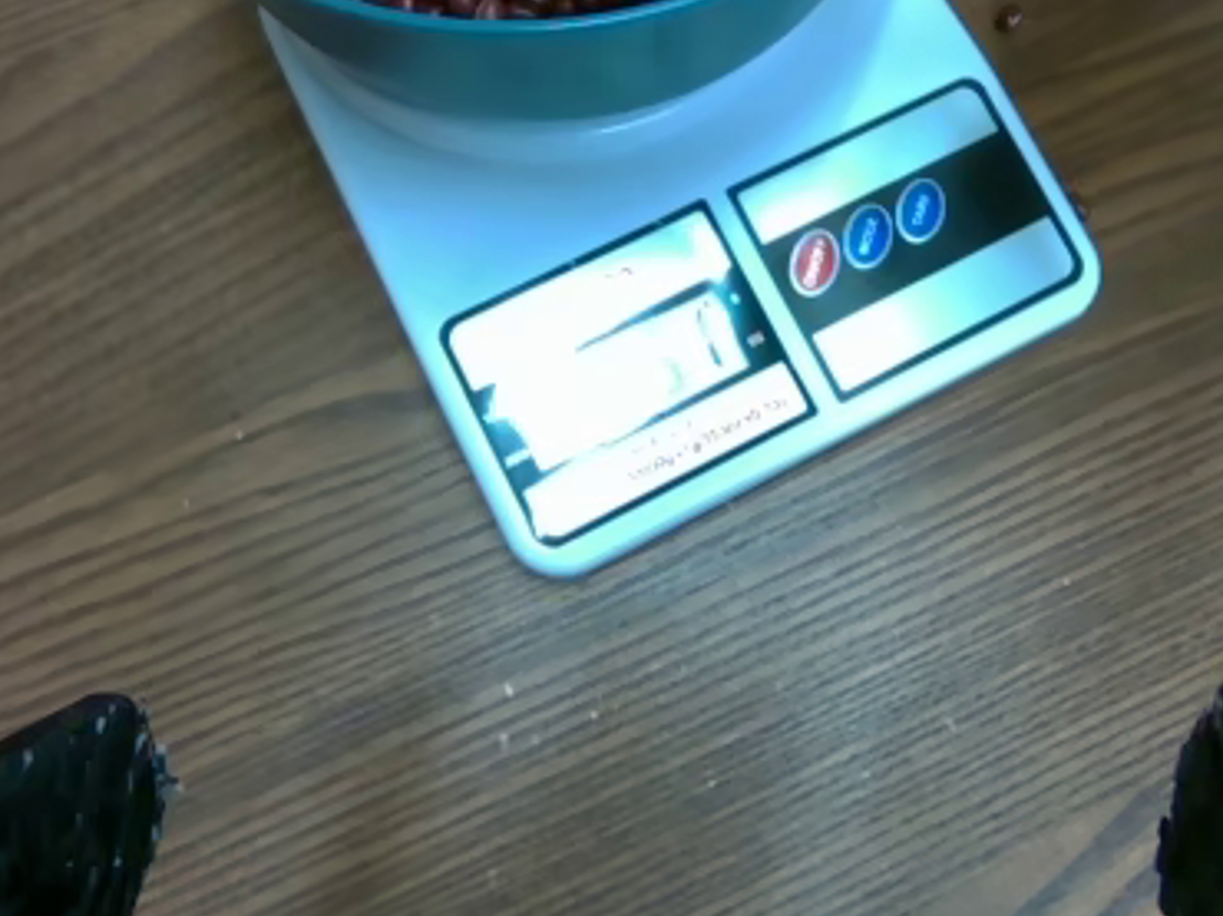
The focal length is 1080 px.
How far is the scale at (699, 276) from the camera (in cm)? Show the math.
Physical size: about 15.0 cm
Edges: (398, 307), (959, 26)
Apparent size = sqrt((959 - 398)^2 + (307 - 26)^2) = 627 px
Distance = focal length * physical size / apparent size = 1080 * 15.0 / 627 = 25.8 cm
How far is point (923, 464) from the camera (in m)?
0.253
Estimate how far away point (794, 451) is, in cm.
23.9
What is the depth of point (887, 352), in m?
0.245
